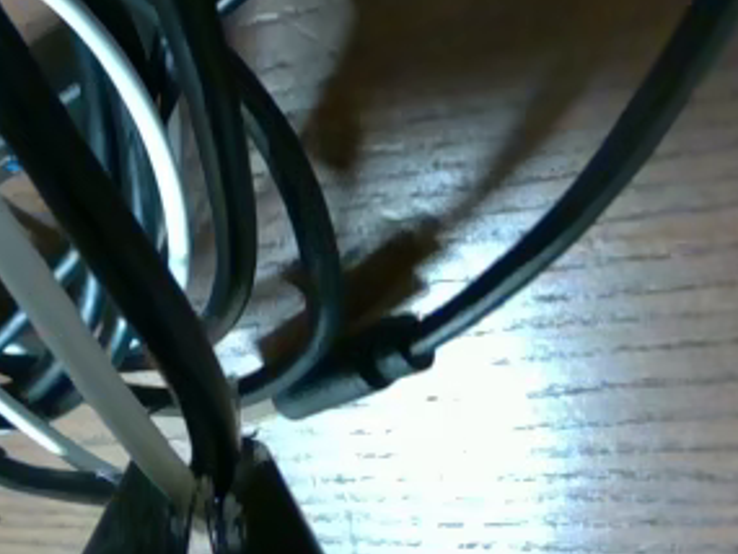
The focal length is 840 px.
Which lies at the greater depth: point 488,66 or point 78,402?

Point 78,402

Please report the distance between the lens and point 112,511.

79 mm

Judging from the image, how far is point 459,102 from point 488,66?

6 mm

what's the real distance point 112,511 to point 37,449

87 mm

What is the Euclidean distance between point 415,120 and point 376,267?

24 mm

